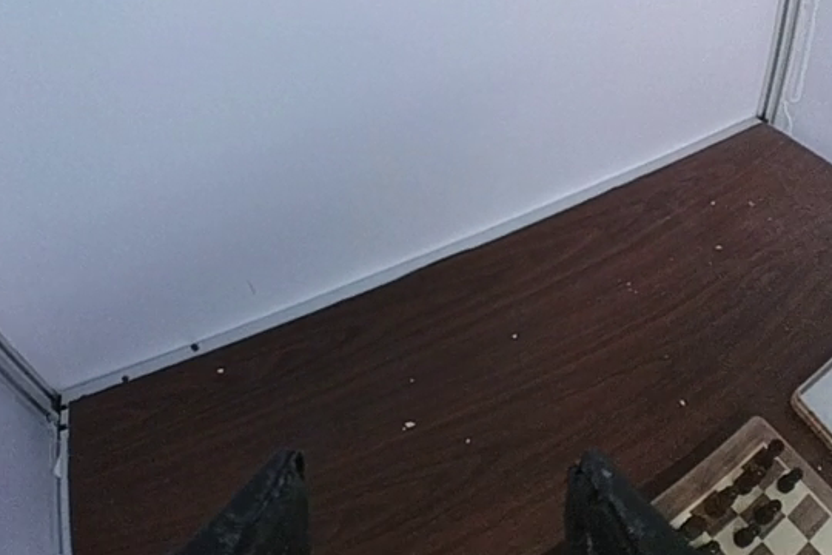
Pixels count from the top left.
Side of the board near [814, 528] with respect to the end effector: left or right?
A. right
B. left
A.
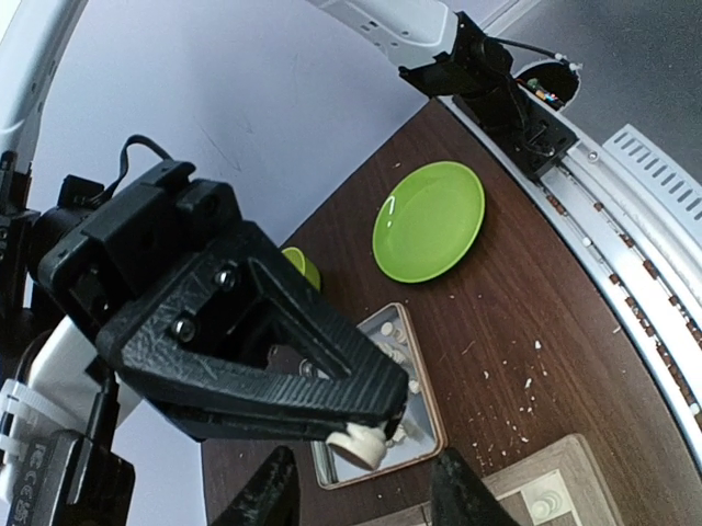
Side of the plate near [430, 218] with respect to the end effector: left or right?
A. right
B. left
A.
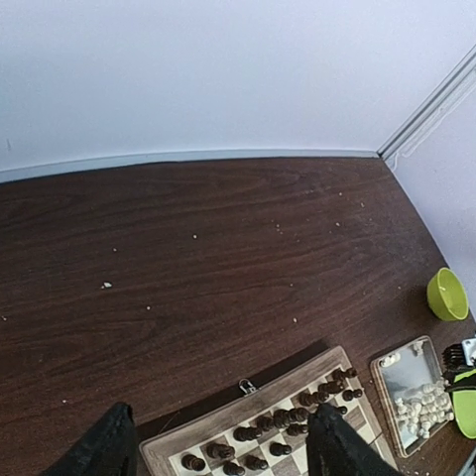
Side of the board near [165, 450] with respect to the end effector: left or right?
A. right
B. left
B.
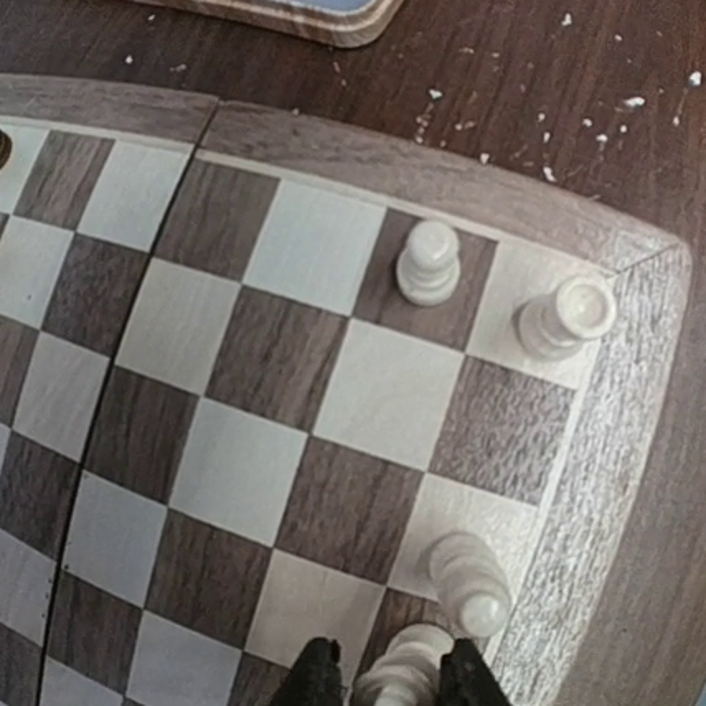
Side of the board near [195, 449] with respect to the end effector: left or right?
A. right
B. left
B.
